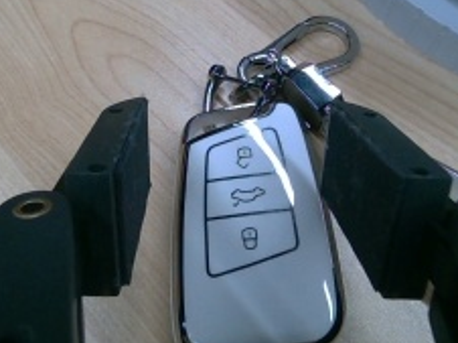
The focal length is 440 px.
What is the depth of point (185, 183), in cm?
11.5
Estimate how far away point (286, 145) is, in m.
0.12
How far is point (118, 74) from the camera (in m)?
0.15
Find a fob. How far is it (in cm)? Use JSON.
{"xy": [258, 299], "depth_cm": 10.0}
